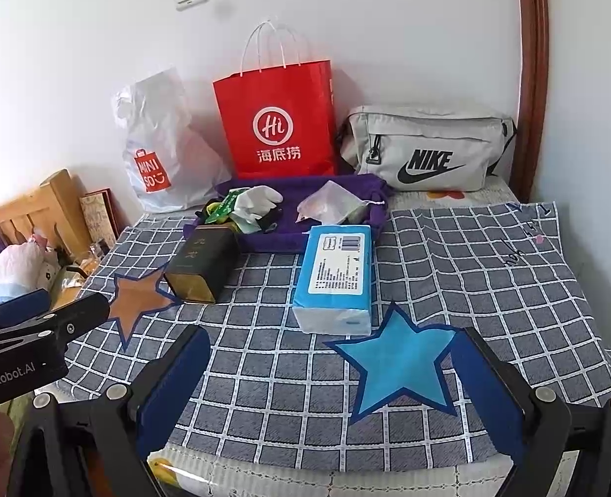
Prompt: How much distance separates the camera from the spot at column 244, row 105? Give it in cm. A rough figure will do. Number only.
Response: 57

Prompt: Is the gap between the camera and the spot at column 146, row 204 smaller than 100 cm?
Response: Yes.

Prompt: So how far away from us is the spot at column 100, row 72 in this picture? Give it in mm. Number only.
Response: 644

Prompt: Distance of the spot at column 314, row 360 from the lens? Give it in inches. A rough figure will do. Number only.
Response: 14

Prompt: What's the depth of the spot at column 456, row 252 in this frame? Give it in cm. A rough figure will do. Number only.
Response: 45

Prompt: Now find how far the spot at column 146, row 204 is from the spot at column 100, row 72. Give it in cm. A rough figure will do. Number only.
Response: 46

